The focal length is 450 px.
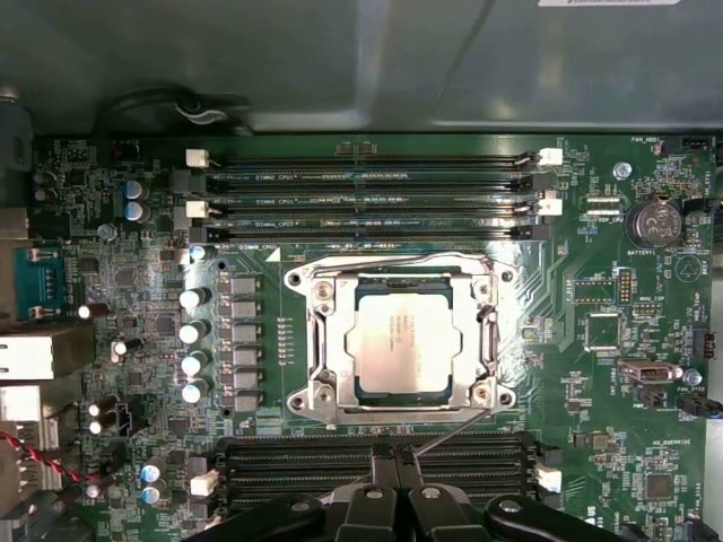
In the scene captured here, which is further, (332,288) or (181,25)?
(332,288)

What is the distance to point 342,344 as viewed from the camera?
193 mm

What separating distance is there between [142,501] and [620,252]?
246mm

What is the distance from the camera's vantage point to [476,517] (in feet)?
0.32

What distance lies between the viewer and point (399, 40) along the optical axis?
11.6 cm

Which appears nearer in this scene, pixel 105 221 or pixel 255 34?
pixel 255 34

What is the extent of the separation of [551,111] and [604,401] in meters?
0.13

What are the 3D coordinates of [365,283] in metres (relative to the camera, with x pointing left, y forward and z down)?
(-0.002, 0.194, 0.003)

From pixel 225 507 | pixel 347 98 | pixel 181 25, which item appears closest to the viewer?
pixel 181 25

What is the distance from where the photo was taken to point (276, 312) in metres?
0.20

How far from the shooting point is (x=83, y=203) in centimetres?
19.4

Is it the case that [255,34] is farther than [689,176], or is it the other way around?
[689,176]

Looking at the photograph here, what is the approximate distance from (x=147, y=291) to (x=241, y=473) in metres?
0.09

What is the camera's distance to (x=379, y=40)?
11.7cm

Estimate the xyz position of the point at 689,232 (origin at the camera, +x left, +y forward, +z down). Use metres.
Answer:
(-0.150, 0.202, -0.021)

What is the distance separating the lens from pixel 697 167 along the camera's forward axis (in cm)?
20.0

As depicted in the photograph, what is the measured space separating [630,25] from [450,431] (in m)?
0.16

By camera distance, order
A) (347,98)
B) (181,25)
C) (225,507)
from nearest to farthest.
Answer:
(181,25)
(347,98)
(225,507)

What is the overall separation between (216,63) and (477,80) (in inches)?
3.20

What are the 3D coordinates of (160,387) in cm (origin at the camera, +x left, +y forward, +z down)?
(8.9, 19.9, 5.0)

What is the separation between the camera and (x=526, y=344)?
20.3cm

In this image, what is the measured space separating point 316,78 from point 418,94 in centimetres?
3.6

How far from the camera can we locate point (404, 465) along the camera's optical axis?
131mm
